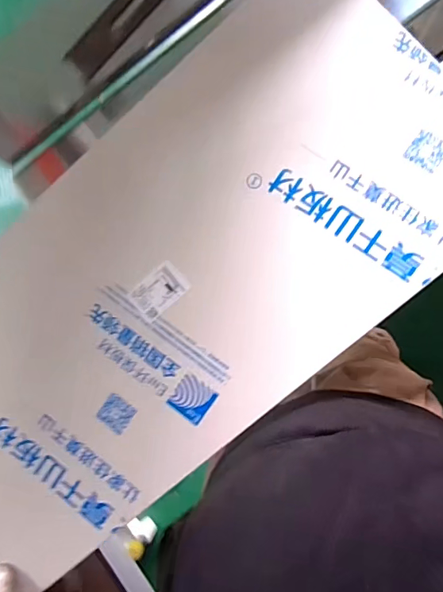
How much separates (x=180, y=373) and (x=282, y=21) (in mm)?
377

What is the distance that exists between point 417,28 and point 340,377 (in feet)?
1.61

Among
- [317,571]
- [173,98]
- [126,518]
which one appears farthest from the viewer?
[173,98]

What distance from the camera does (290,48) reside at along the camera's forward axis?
0.49 m

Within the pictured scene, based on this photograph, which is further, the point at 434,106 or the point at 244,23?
the point at 244,23

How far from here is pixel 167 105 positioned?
0.50 metres

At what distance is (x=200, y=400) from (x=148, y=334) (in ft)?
0.29

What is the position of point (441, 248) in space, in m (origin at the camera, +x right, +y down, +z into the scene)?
(0.208, -0.041, 0.440)

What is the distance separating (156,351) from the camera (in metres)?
0.47

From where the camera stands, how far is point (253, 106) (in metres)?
0.49

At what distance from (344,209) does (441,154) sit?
0.10 m

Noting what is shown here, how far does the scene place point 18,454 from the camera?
1.586 feet

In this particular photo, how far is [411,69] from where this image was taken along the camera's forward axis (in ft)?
1.51

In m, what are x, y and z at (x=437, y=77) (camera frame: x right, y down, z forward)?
(0.204, -0.202, 0.455)

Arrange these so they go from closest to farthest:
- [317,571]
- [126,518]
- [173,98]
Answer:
[317,571]
[126,518]
[173,98]

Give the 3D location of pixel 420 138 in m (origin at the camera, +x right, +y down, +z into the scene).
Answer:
(0.189, -0.145, 0.451)

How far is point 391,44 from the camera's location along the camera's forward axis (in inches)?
18.31

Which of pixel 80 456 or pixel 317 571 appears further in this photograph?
pixel 80 456

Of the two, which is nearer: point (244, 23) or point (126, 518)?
point (126, 518)

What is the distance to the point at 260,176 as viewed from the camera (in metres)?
0.47

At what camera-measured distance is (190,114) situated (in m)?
0.50

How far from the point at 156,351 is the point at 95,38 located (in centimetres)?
33.7

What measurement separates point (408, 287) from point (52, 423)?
39.5 centimetres
